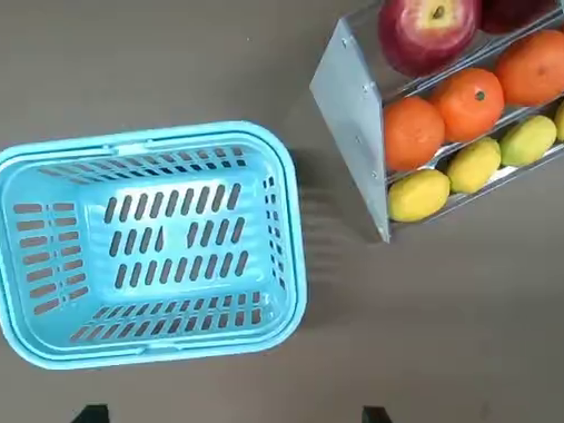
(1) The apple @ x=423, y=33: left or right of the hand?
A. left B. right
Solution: B.
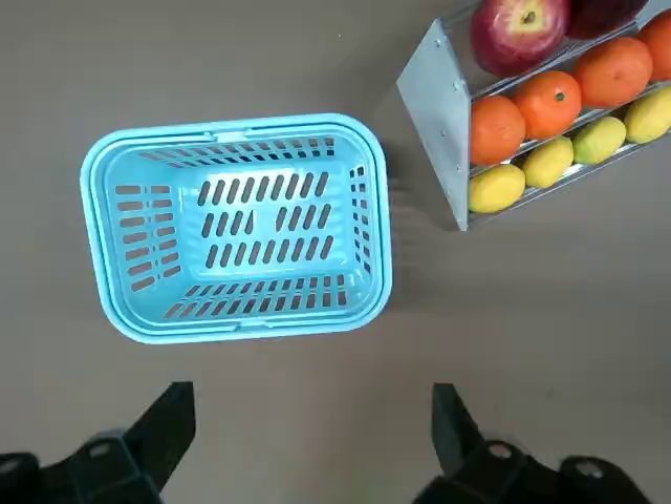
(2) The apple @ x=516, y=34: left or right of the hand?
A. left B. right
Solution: B.
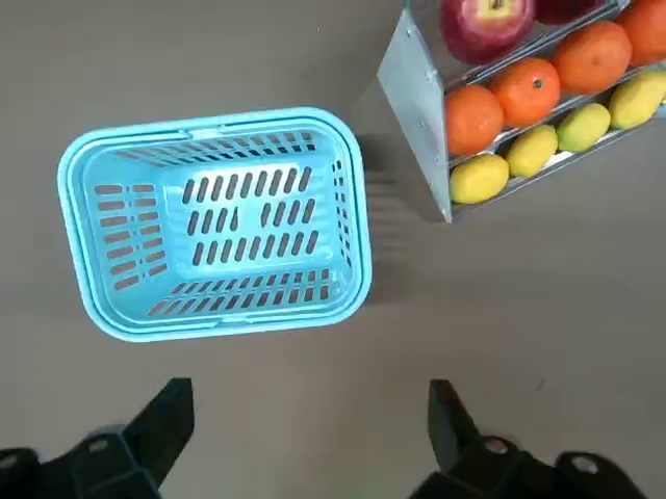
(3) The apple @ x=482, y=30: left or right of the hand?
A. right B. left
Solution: A.
